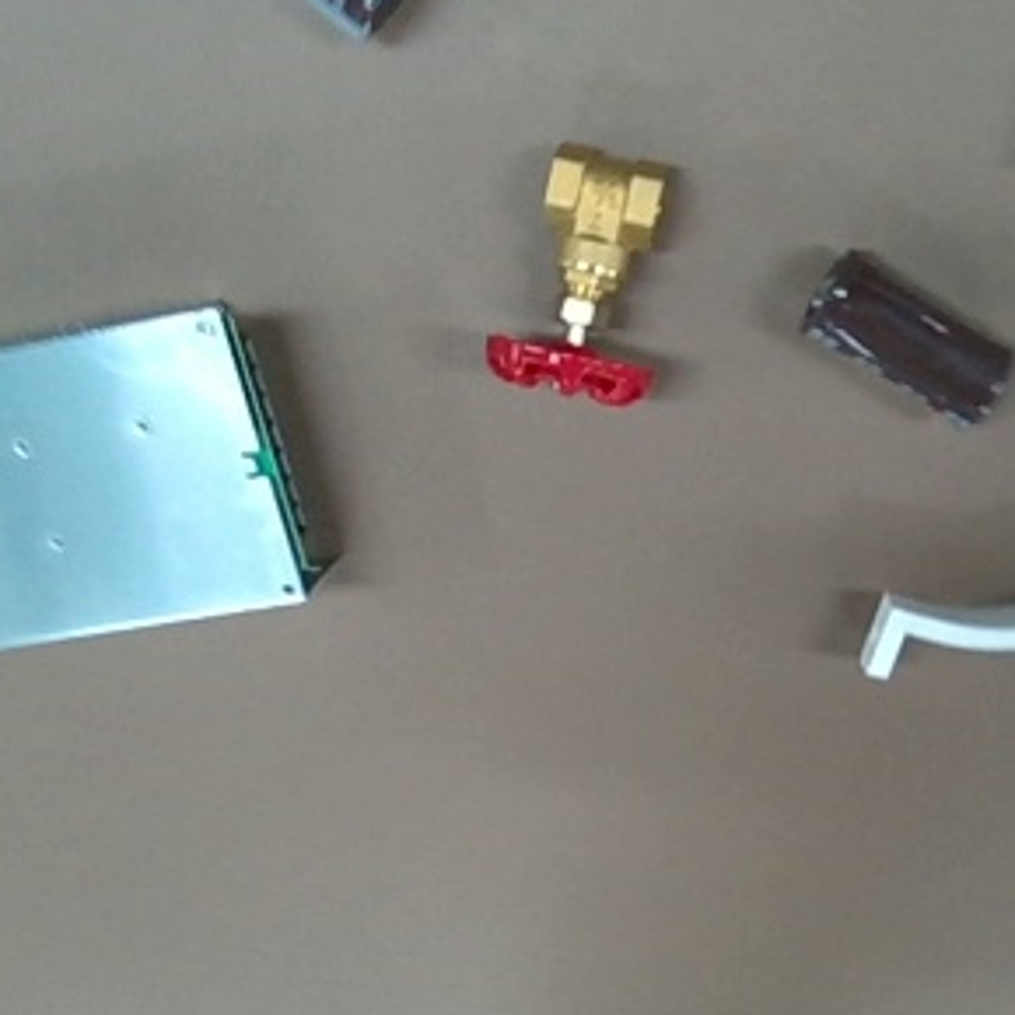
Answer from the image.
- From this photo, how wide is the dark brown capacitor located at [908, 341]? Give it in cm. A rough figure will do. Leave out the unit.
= 3
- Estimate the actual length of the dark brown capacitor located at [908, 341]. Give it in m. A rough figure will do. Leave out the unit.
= 0.06
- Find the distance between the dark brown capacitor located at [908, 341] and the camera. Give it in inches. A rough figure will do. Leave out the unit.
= 16
